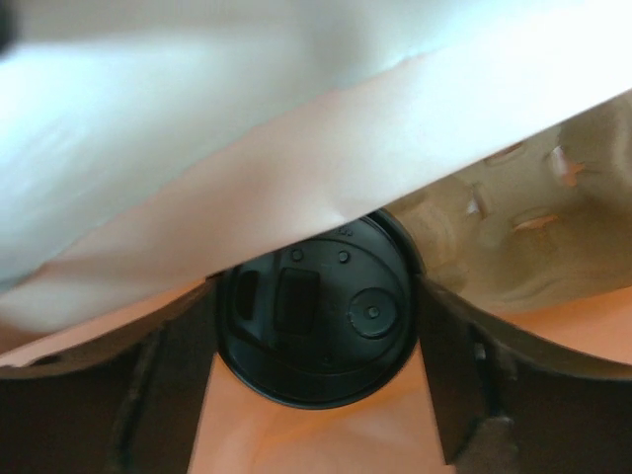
The camera is separated from the point at x=450, y=448 by 107 mm.
The actual distance between the point at x=613, y=118 and the point at x=439, y=396 is close to 176 mm.
The point at x=519, y=231 appears at a camera distance of 221 mm.
Seen from the camera, the point at x=168, y=395 lies at a depth of 95 mm.
